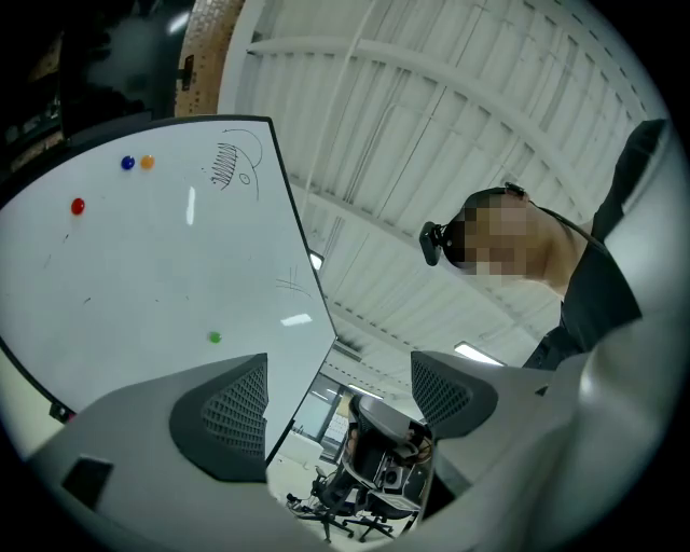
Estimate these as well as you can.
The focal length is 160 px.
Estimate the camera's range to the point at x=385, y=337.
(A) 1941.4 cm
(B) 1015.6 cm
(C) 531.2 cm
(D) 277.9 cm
D
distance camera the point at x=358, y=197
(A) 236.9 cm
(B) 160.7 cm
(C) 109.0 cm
B
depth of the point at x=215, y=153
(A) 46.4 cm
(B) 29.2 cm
B
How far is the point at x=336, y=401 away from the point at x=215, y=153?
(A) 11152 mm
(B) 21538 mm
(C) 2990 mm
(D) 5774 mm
D
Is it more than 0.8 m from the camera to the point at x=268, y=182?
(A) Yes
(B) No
B
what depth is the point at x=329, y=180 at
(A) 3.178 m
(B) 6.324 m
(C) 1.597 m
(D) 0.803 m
C
